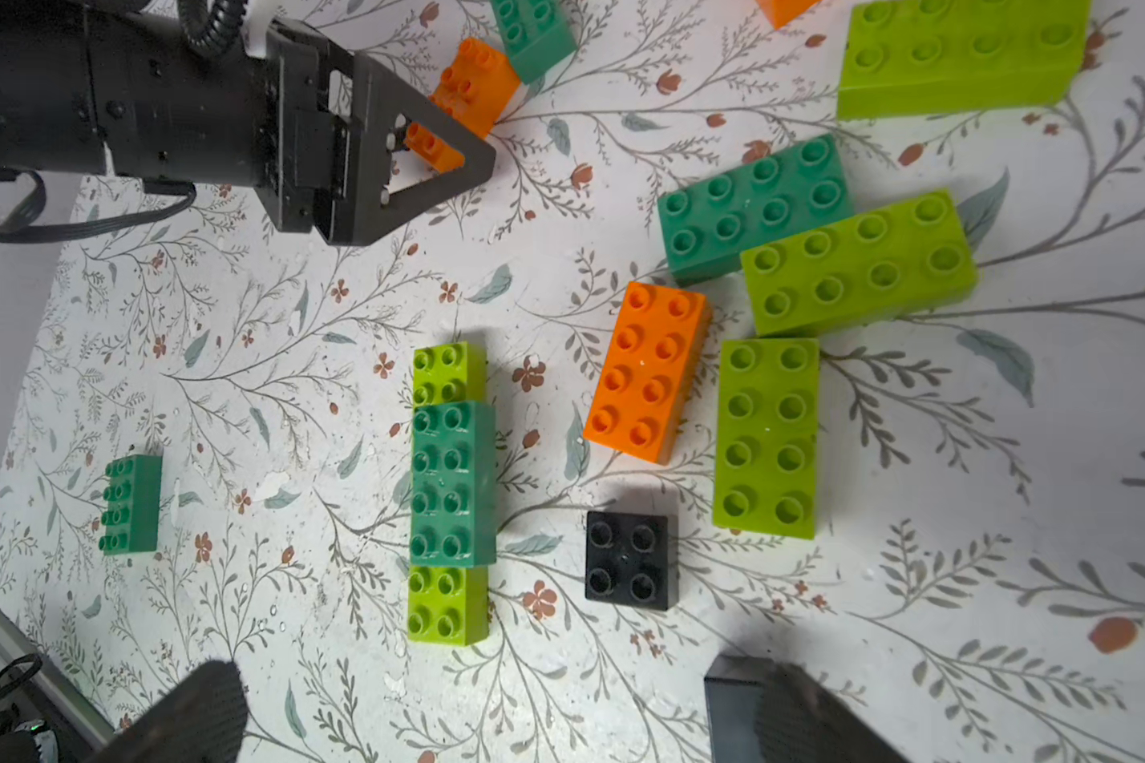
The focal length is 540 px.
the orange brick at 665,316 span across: 3.5 cm
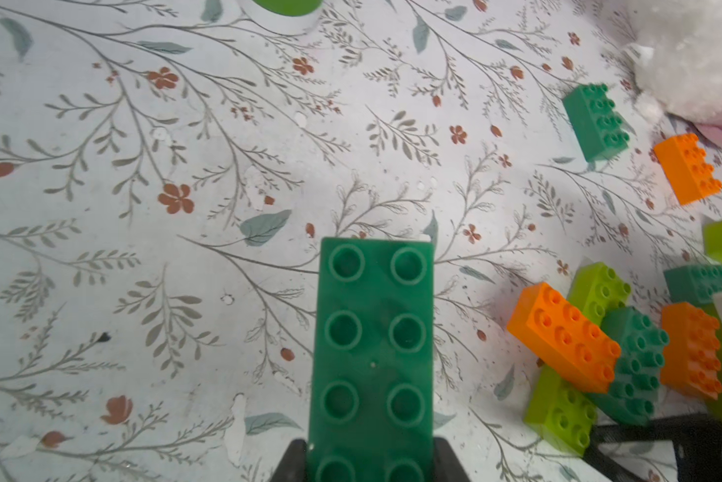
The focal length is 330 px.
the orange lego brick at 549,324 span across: 3.6 cm
